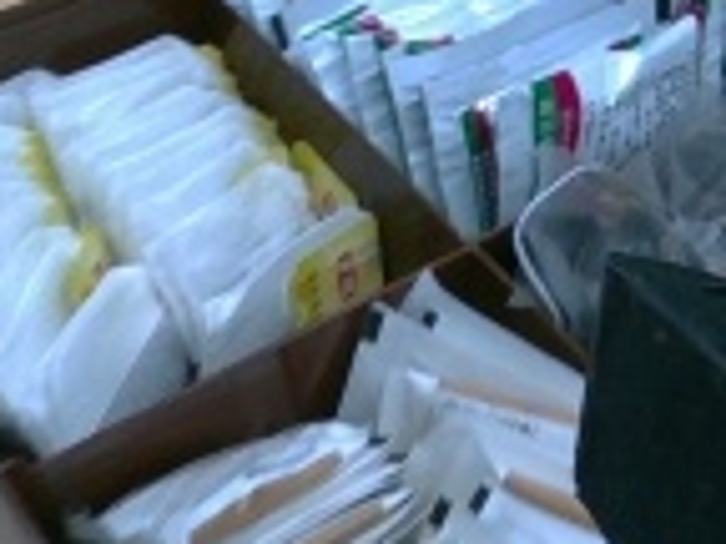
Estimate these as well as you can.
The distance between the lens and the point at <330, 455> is 0.233 m.
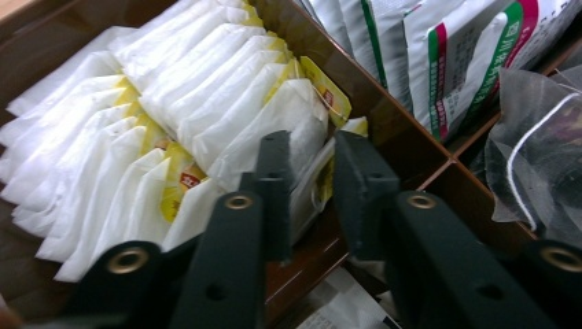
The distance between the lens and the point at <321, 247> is 0.110 m.
